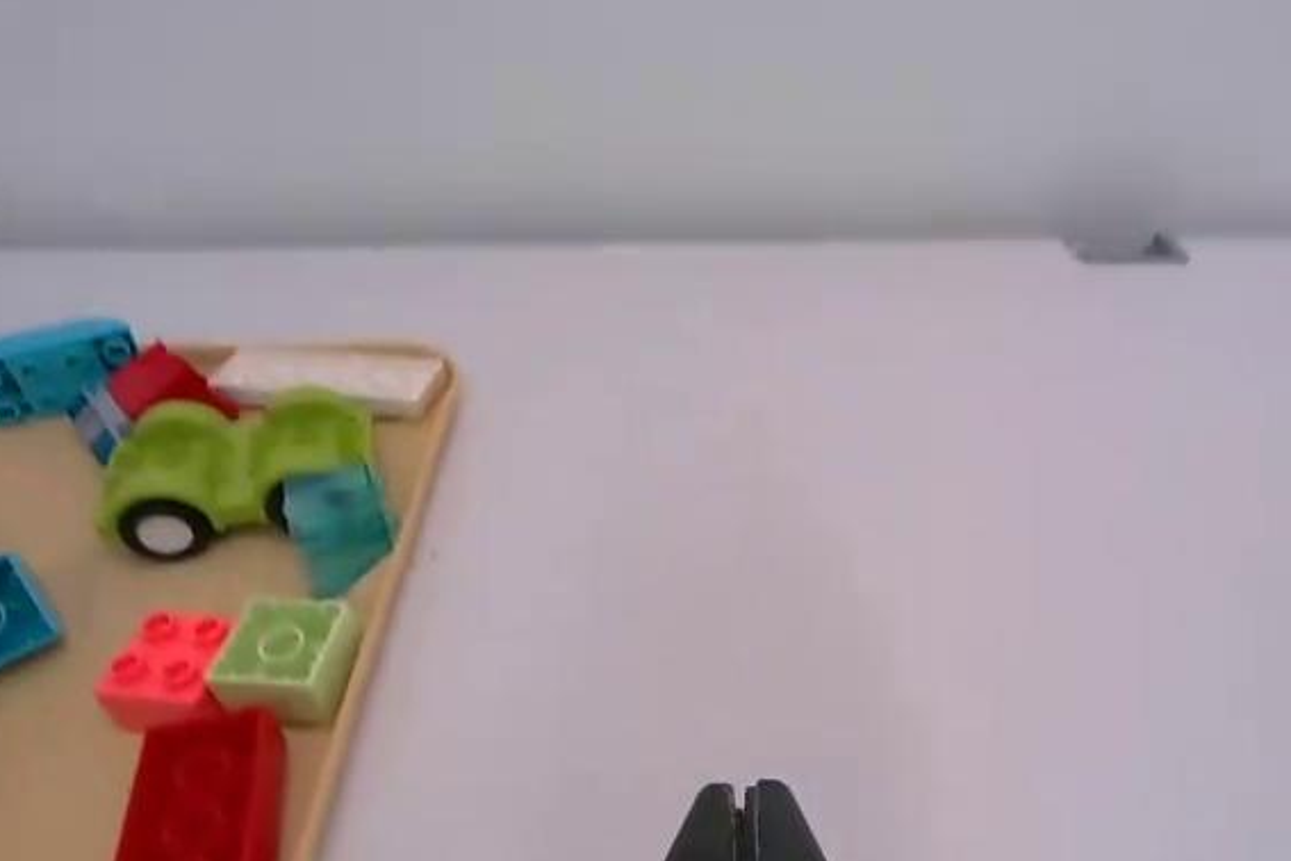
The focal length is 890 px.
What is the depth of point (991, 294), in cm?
47.7
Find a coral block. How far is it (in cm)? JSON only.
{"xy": [162, 668], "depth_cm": 26.3}
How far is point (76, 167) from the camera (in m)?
0.50
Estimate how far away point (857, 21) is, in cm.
47.0
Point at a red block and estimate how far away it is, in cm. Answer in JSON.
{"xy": [192, 848], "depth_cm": 22.3}
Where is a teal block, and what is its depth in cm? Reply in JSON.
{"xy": [338, 525], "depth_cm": 31.0}
